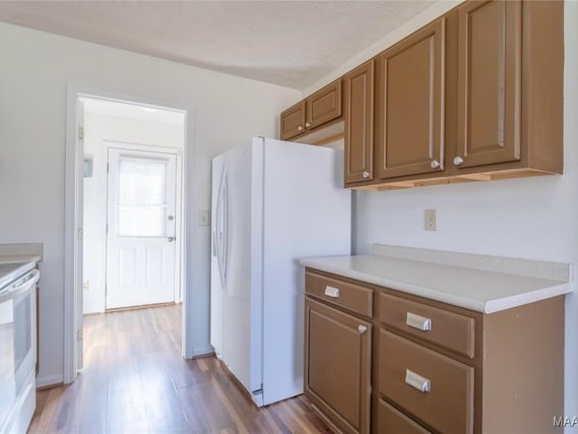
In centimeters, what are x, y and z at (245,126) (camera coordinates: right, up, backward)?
(-39, 80, -293)

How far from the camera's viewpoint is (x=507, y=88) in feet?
3.98

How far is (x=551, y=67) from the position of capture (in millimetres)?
1277

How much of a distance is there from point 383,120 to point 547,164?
2.52ft

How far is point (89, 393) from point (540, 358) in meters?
2.50

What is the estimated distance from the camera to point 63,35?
227 cm

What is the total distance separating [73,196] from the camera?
2309 mm

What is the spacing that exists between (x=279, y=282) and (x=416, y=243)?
87 cm

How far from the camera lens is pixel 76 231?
235cm

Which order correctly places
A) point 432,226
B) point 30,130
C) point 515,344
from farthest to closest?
point 30,130, point 432,226, point 515,344

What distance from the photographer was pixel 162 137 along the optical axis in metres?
4.14

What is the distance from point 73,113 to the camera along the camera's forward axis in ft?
7.58

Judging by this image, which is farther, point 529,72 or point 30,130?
point 30,130

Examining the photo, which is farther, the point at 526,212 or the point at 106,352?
the point at 106,352

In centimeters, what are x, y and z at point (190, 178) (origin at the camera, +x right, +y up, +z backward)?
(-80, 31, -270)

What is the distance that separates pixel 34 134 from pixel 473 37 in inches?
103

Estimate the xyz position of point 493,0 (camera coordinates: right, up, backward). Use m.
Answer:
(0.79, 0.84, -1.26)

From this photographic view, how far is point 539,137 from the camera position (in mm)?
1221

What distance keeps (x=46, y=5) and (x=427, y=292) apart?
2540 mm

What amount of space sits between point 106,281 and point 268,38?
10.8 ft

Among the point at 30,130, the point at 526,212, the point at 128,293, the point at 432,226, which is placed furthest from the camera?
the point at 128,293

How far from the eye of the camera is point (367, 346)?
4.91ft

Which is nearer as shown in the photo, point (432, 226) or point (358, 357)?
point (358, 357)
